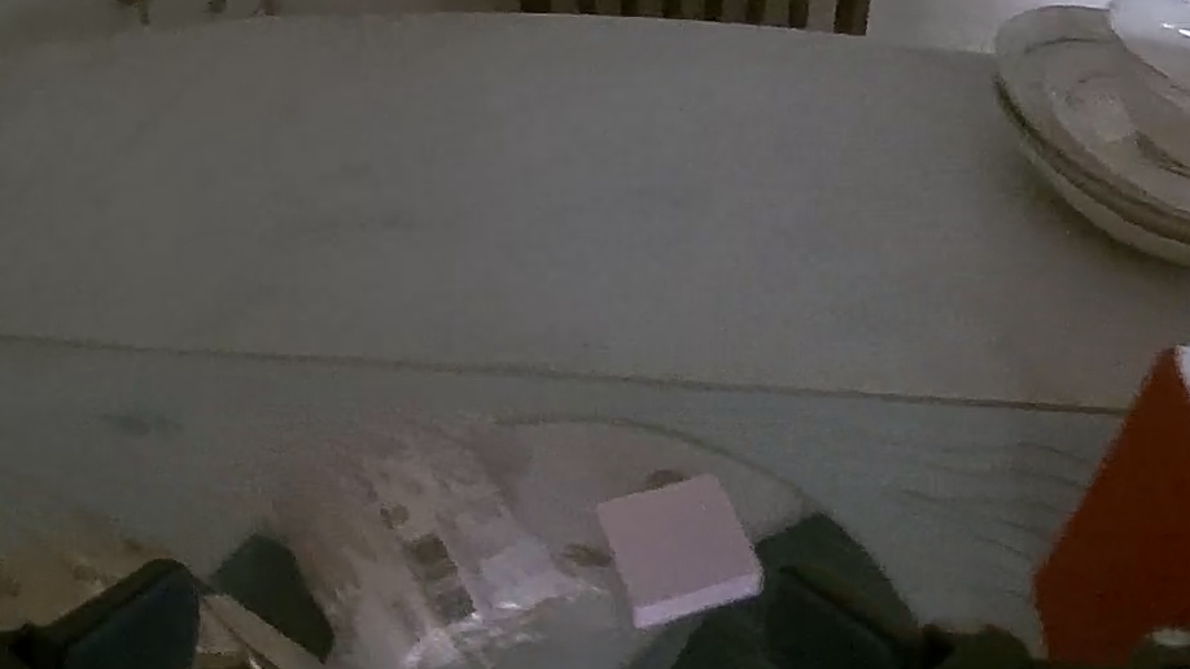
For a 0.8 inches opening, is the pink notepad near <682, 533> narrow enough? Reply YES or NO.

NO.

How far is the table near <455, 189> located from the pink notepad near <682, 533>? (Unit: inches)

The estimated distance from the pink notepad near <682, 533> to the table near <455, 189> is 8.9 inches.

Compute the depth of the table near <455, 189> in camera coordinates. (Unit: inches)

The table near <455, 189> sits 18.3 inches from the camera.

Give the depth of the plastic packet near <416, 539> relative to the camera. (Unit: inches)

As far as I can tell, the plastic packet near <416, 539> is 10.7 inches from the camera.

